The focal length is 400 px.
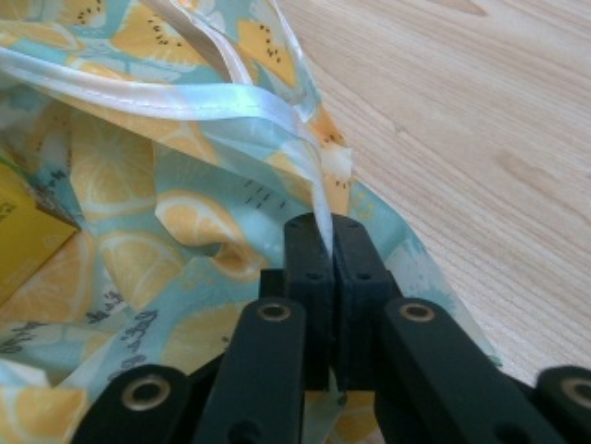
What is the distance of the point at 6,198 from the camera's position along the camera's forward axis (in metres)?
0.11

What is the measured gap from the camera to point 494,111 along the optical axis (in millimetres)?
147

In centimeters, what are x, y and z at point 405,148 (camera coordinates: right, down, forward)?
(3.9, -2.6, 14.5)

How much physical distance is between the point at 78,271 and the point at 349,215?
0.09 meters

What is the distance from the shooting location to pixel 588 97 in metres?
0.14

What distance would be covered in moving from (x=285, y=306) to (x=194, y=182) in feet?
0.18

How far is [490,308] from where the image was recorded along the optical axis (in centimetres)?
12.6

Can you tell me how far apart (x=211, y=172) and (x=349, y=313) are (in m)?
0.06

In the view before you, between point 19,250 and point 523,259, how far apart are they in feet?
0.54

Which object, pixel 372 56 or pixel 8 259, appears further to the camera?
pixel 372 56

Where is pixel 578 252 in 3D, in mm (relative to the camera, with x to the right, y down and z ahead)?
(90, 10, 129)

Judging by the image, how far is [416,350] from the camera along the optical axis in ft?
0.20

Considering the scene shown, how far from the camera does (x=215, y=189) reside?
112 millimetres

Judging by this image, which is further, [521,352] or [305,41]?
[305,41]

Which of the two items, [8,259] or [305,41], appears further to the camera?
[305,41]

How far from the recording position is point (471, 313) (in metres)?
0.13

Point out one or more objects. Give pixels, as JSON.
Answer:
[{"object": "cloth", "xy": [172, 222]}]

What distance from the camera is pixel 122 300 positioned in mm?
124
